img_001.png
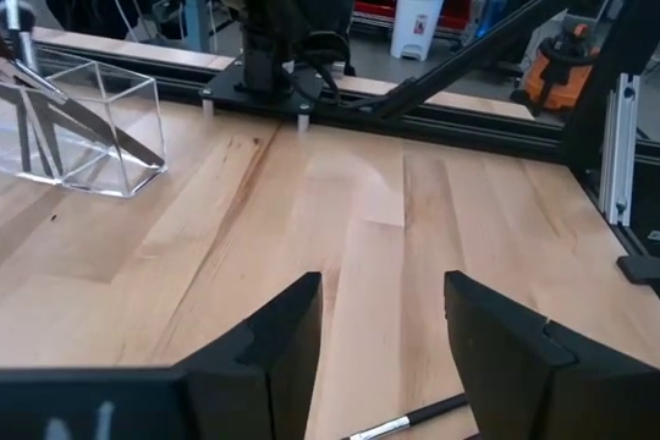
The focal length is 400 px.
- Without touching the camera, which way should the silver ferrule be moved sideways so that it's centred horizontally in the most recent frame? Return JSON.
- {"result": "right"}
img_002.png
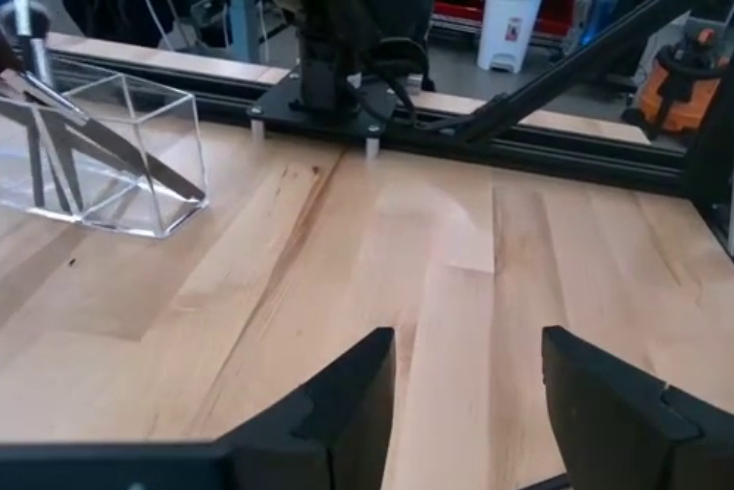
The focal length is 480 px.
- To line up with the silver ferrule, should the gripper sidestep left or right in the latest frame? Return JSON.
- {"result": "left"}
